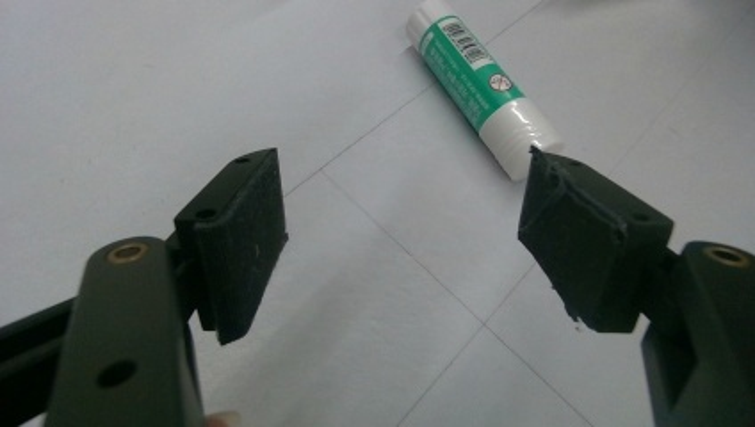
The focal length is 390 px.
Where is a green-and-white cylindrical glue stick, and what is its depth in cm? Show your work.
Position in the image: (511, 127)
Endpoints: (456, 102), (500, 69)
Apparent size = √((500 − 456)² + (102 − 69)²) = 55 px
Actual size ≈ 2.3 cm
Depth = focal length × actual size / apparent size = 390 × 2.3 / 55 = 16.3 cm
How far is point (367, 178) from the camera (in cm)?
16.9
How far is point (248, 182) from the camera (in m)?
0.092
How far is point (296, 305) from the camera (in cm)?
14.3
